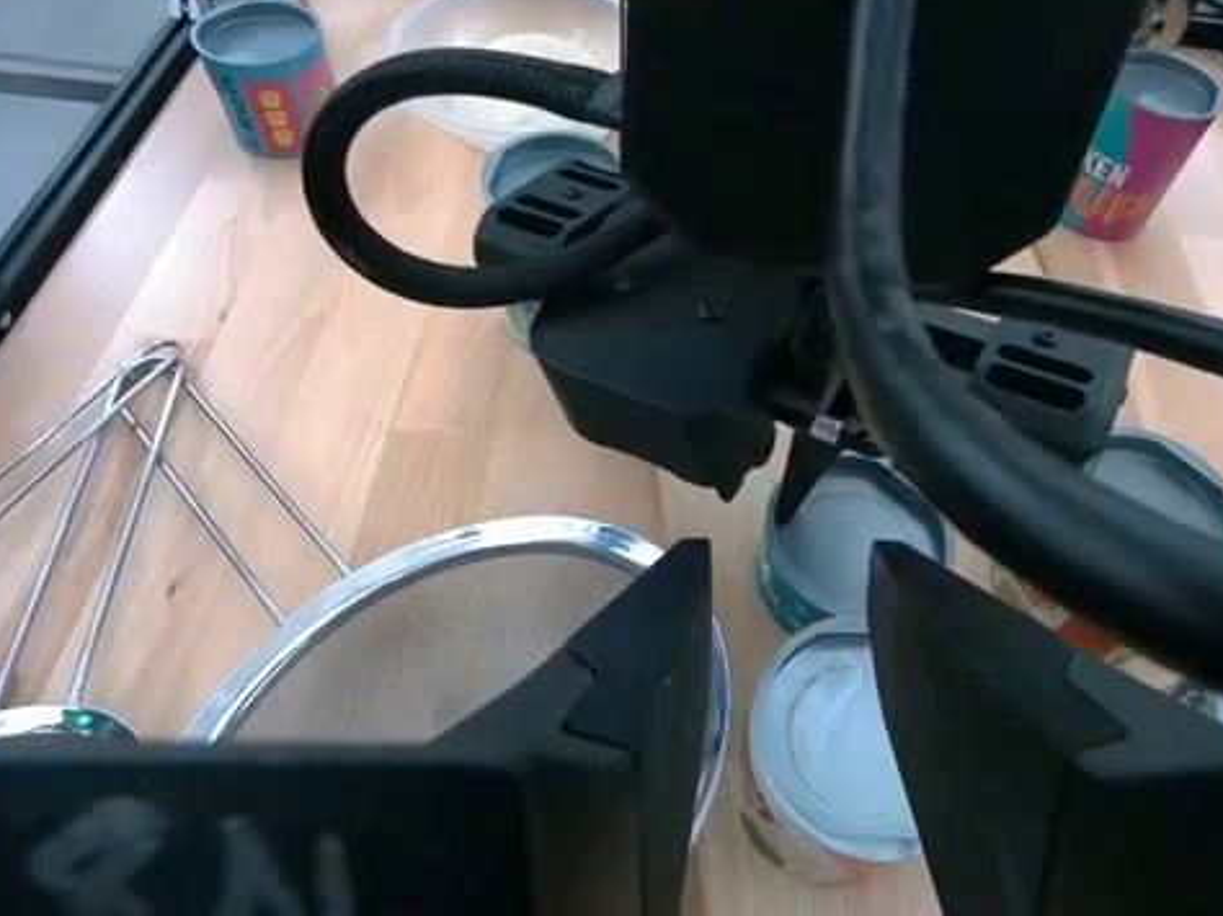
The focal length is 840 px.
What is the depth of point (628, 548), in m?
0.304
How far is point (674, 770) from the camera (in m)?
0.074
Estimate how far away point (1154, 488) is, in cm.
29.0
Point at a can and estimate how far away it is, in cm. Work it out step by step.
Pixel: (256, 39)
Endpoints: (221, 97), (324, 50)
Apparent span = sqrt((324 - 221)^2 + (97 - 50)^2) = 113 px
True span ≈ 6.0 cm
Distance from the camera = focal length * true span / apparent span = 840 * 6.0 / 113 = 44.6 cm
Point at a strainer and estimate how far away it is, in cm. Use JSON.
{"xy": [445, 620], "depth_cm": 31.2}
